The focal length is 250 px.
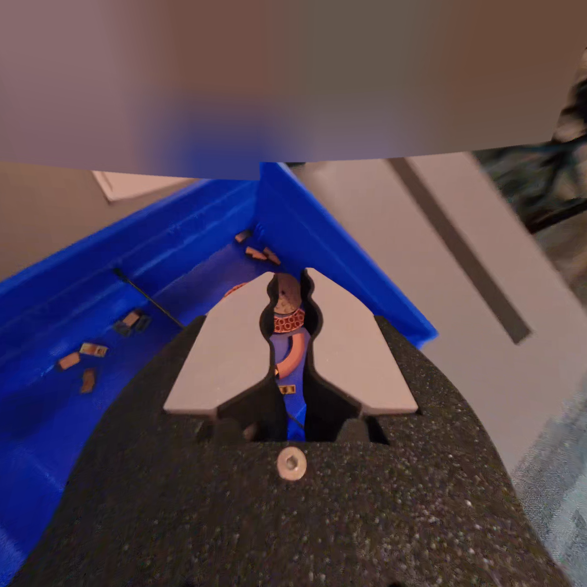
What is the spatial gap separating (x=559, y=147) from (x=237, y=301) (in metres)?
2.361

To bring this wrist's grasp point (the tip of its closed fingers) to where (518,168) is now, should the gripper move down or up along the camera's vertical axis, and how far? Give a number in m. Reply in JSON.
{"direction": "up", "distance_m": 0.847}

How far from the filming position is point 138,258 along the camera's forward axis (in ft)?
0.599

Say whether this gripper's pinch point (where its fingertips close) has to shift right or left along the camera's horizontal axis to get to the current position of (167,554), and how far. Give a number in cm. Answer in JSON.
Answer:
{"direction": "left", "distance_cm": 1.8}

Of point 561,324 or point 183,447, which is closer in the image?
point 183,447

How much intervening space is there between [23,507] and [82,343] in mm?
107

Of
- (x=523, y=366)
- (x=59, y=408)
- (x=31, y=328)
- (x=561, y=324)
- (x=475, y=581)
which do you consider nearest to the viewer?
(x=475, y=581)

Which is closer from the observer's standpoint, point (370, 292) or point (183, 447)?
point (183, 447)

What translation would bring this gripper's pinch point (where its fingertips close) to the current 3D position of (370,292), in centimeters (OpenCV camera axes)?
(7.1, 1.0, 8.0)

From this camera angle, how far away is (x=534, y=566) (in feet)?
0.133

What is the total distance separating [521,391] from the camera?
1.105 ft

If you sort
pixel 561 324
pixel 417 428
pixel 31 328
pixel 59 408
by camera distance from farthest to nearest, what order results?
pixel 561 324, pixel 59 408, pixel 31 328, pixel 417 428

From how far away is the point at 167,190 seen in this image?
0.935 ft

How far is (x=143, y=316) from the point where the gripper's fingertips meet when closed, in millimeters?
160

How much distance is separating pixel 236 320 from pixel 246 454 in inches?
1.91

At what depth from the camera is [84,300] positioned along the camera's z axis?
0.566 ft

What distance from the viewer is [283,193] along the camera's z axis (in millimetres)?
217

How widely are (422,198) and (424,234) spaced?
0.067 meters

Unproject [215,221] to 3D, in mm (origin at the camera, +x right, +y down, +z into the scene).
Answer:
(-71, -66, 225)

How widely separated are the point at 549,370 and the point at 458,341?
16.2 centimetres

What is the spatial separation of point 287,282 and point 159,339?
14.1 centimetres

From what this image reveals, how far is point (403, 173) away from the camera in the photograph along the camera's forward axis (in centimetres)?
40.1

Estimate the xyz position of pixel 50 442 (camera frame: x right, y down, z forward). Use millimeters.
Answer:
(-185, 113, 188)

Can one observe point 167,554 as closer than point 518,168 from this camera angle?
Yes

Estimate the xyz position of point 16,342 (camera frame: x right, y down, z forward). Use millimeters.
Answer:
(-174, 31, 154)

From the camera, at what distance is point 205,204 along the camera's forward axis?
0.640 ft

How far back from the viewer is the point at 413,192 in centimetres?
39.4
